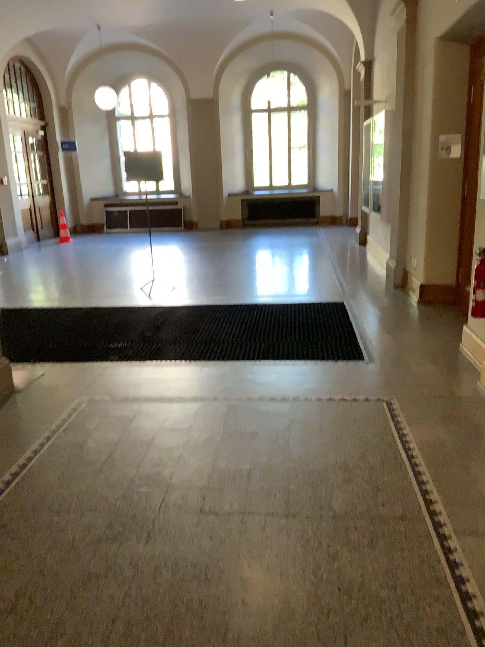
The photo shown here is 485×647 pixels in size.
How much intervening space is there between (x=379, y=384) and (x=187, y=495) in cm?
175

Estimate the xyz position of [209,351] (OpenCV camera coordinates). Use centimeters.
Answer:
(-27, 29, 457)

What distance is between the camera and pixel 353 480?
2.65m

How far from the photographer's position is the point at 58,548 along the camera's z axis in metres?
2.26

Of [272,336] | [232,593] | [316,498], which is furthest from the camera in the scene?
[272,336]

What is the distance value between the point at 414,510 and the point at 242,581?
0.86m

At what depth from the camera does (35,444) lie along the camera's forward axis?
311 cm

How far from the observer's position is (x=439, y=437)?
3.02 m

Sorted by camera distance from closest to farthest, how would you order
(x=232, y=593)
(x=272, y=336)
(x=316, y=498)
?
(x=232, y=593), (x=316, y=498), (x=272, y=336)

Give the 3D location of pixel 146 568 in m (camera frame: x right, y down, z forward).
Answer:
(-0.37, 0.99, 2.13)

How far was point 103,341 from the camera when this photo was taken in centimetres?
493

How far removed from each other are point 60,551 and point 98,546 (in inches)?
6.1

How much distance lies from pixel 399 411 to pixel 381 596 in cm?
154

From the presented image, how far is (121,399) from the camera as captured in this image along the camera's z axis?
369 centimetres

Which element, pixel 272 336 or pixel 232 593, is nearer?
pixel 232 593

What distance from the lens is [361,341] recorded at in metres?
4.66

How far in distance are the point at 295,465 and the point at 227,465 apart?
356 millimetres

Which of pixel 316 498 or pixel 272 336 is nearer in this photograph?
pixel 316 498

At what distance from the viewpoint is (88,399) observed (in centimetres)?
371

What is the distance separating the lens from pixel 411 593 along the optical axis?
76.9 inches

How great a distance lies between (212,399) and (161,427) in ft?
1.57

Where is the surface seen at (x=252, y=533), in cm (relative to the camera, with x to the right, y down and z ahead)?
(5, 93, 231)
